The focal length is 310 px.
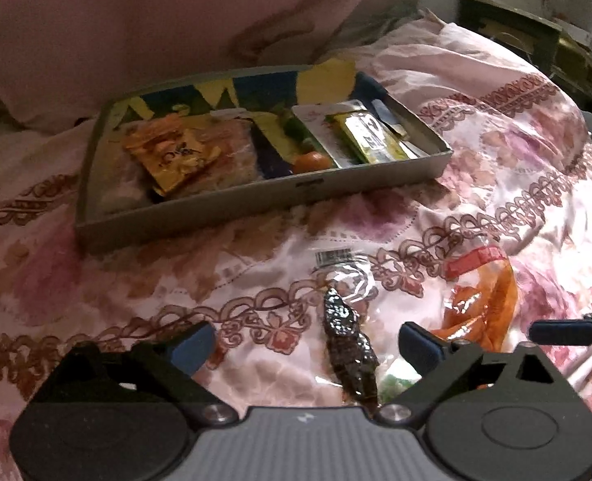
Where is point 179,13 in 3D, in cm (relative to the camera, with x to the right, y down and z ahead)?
(-21.4, -41.2, 40.6)

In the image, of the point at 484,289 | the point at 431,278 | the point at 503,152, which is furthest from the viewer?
the point at 503,152

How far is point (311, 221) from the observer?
0.793 feet

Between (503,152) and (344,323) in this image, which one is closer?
(344,323)

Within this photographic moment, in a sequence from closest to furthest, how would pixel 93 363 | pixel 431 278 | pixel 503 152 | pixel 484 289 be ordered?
pixel 93 363
pixel 484 289
pixel 431 278
pixel 503 152

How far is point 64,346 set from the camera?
14.8cm

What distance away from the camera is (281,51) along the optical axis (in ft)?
1.749

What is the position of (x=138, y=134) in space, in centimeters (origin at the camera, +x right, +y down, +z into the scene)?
(-15.2, -10.3, 25.2)

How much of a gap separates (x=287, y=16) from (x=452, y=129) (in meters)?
0.374

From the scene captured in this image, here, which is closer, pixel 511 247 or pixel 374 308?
pixel 374 308

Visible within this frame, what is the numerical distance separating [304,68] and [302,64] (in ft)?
0.667

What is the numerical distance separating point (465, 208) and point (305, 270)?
0.569 ft

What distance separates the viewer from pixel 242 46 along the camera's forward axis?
52.2 centimetres

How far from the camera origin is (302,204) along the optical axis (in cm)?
25.1

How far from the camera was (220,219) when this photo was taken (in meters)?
0.230

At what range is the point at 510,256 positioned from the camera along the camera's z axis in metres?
0.225

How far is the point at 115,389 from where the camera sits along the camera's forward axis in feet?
0.201

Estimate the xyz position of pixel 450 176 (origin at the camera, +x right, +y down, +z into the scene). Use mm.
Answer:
(181, -77, 321)

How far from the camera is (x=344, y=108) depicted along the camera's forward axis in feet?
1.184

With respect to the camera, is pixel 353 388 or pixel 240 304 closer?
pixel 353 388

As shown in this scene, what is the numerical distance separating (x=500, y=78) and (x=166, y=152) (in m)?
0.524

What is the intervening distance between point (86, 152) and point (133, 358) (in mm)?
248

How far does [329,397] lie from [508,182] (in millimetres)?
331
